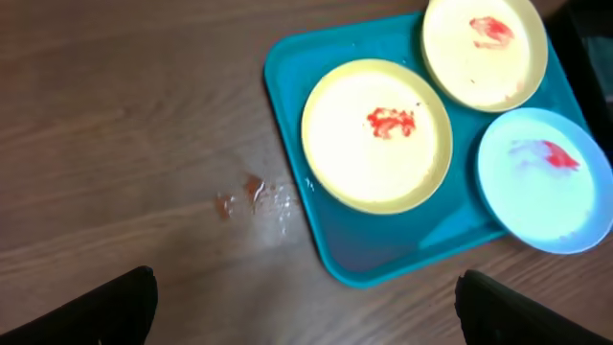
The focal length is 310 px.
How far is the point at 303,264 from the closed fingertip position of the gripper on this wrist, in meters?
0.259

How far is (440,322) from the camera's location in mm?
363

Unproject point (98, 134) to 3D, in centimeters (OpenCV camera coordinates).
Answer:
(-22.5, -4.2, 33.1)

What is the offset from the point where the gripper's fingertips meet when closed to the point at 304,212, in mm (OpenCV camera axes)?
(-3, 10, 260)

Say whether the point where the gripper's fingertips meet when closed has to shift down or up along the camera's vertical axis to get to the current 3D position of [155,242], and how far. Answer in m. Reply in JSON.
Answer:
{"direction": "down", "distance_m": 0.038}

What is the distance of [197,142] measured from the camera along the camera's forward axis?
1.142 ft

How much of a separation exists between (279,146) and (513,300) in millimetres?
309

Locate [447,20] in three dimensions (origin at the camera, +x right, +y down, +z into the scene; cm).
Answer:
(18.7, -20.5, 41.2)

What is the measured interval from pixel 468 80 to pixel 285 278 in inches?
13.63

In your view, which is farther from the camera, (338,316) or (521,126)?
(521,126)

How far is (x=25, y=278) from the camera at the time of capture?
0.298 meters

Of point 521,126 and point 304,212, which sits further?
point 521,126

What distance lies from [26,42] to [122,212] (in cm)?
21.4

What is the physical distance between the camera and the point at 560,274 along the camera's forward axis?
1.316 ft

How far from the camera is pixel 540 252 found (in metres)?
0.401

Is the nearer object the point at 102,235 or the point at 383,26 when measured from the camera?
the point at 102,235

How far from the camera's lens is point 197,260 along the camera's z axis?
32.8cm

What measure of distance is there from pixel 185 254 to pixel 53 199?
0.470 ft

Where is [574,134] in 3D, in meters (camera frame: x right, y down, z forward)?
(0.356, -0.053, 0.411)

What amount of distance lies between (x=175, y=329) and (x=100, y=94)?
264mm

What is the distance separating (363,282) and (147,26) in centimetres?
38.4

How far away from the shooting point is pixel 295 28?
1.289 feet

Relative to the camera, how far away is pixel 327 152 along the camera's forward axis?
1.197 ft

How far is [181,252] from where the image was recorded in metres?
0.326

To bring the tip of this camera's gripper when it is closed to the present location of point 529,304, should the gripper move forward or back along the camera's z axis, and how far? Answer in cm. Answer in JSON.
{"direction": "back", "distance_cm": 2.5}
